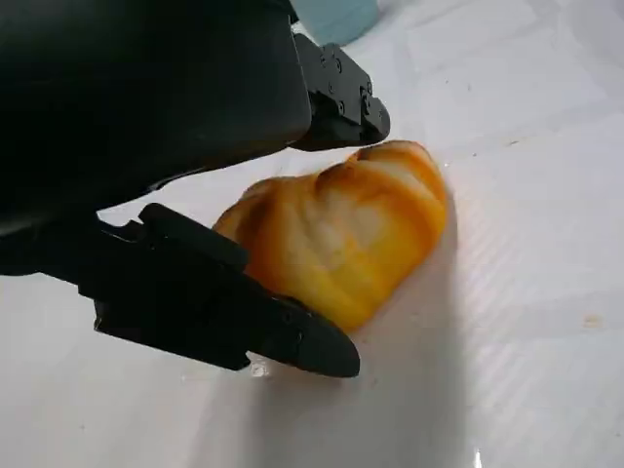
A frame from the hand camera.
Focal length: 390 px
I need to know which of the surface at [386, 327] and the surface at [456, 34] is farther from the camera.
surface at [456, 34]
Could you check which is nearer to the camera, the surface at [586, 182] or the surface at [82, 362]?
surface at [586, 182]
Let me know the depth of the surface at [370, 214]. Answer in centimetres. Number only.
13.8
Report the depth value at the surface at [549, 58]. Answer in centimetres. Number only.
20.7
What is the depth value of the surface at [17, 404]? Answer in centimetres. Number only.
23.4
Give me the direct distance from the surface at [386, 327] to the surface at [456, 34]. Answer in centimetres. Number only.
23.6
